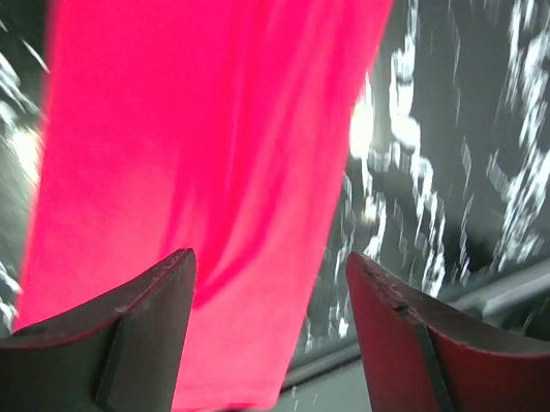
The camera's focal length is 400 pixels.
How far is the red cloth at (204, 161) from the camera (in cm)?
28.7
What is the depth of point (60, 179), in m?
0.26
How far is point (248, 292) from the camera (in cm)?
33.2
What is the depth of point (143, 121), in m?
0.27
